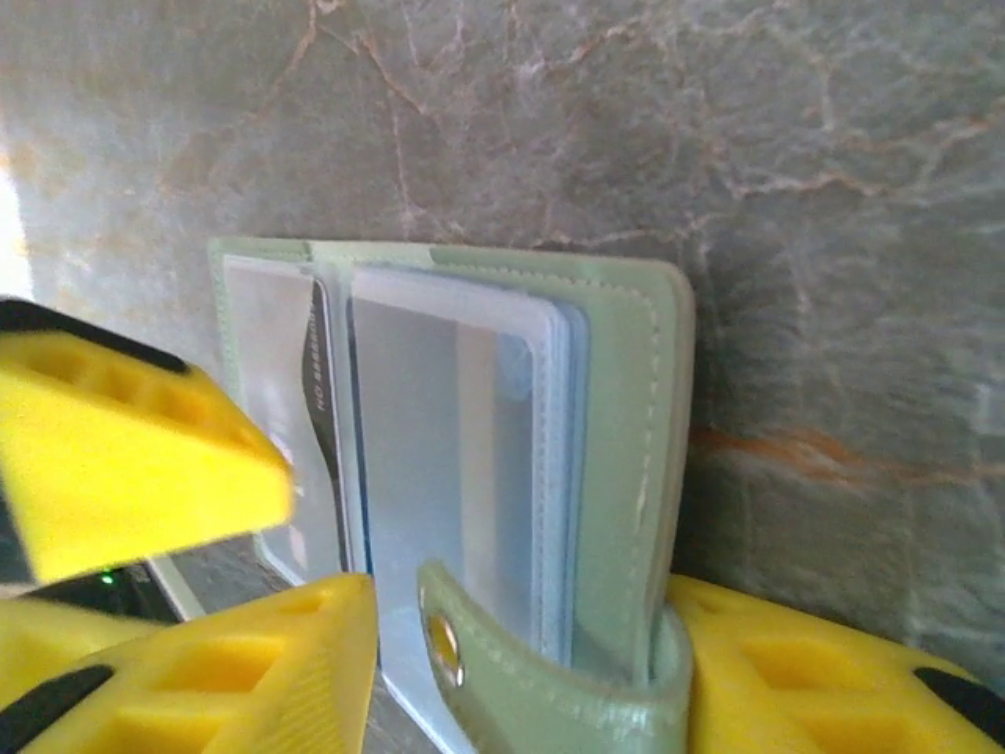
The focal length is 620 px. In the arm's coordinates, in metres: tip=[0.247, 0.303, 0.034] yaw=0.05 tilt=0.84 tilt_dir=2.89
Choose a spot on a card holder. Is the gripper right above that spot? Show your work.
Card holder: at (619, 699)
Going straight down, the gripper lands at: (511, 602)
Gap right in the image ≈ 0.027 m
Gap up in the image ≈ 0.005 m, ignoring height (the point only appears below the landing spot because of the viewpoint)
Image right, in the arm's axes = (cos(yaw), sin(yaw)) = (cos(0.05), sin(0.05)) = (0.999, 0.050)
Image up, in the arm's axes = (-sin(yaw), cos(yaw)) = (-0.050, 0.999)
Move = gap right × image right + gap up × image up = 0.027 × (0.999, 0.050) + 0.005 × (-0.050, 0.999) = (0.027, 0.006) m
Target = tip + move = (0.247, 0.303) + (0.027, 0.006) = (0.274, 0.309) m
Length of the move = √(0.027² + 0.006²) = 0.028 m
Lined up (within 0.02 m)? 0.028 ≥ 0.02, so no
